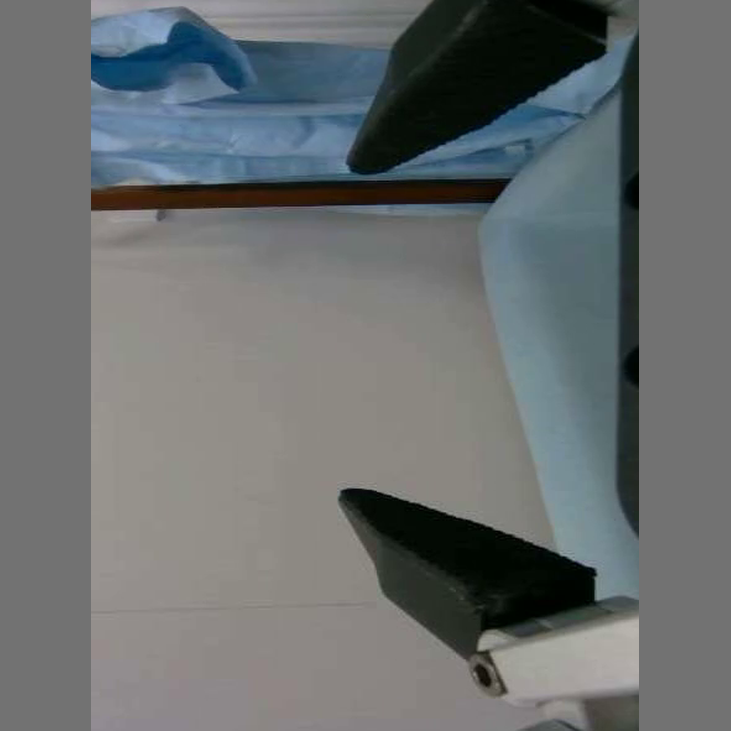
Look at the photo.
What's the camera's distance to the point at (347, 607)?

approx. 51 centimeters

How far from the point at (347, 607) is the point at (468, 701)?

approx. 14 centimeters

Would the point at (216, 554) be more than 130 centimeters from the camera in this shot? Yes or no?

no

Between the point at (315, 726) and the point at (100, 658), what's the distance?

approx. 21 centimeters

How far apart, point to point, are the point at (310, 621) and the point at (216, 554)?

approx. 13 centimeters

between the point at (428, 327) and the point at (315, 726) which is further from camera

the point at (428, 327)

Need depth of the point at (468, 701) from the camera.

approx. 46 centimeters

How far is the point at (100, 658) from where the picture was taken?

approx. 48 centimeters

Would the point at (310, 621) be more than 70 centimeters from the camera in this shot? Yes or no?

no

